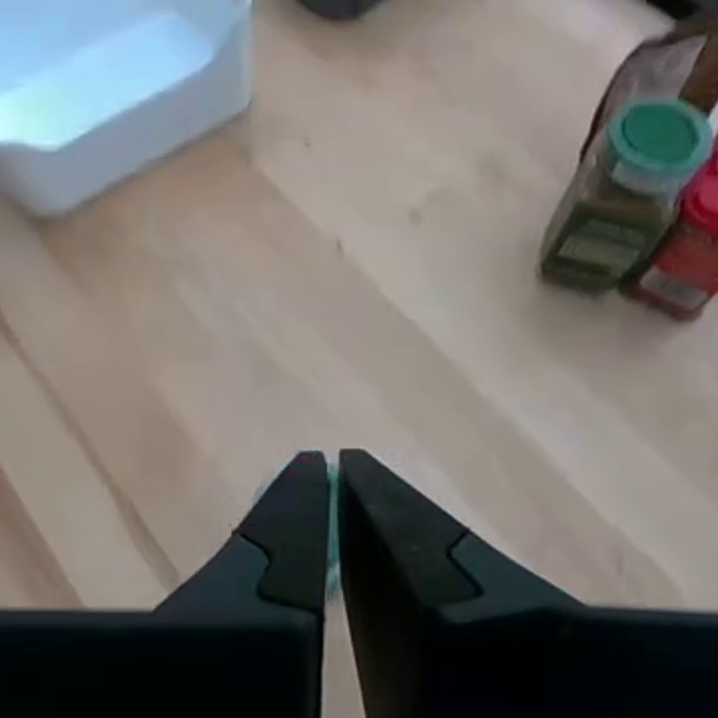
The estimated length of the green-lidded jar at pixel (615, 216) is 106 millimeters.
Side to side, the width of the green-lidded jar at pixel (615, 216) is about 49 millimeters.
